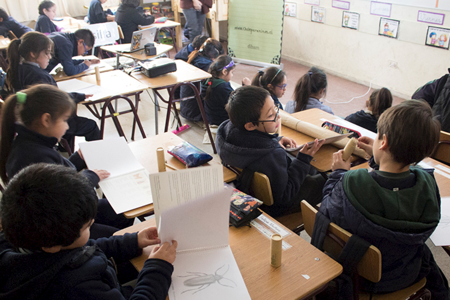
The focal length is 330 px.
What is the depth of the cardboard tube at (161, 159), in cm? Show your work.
Endpoints: (159, 147), (162, 172)
Actual size ≈ 11.7 cm
Apparent size = √((162 − 159)² + (172 − 147)²) = 25 px
Depth = focal length × actual size / apparent size = 330 × 11.7 / 25 = 154.4 cm
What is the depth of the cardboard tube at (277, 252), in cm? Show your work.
Endpoints: (276, 233), (275, 267)
Actual size ≈ 10.7 cm
Apparent size = √((276 − 275)² + (267 − 233)²) = 34 px
Depth = focal length × actual size / apparent size = 330 × 10.7 / 34 = 103.9 cm
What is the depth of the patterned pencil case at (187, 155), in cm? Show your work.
Endpoints: (167, 150), (212, 158)
Actual size ≈ 23.6 cm
Apparent size = √((212 − 167)² + (158 − 150)²) = 46 px
Depth = focal length × actual size / apparent size = 330 × 23.6 / 46 = 169.3 cm
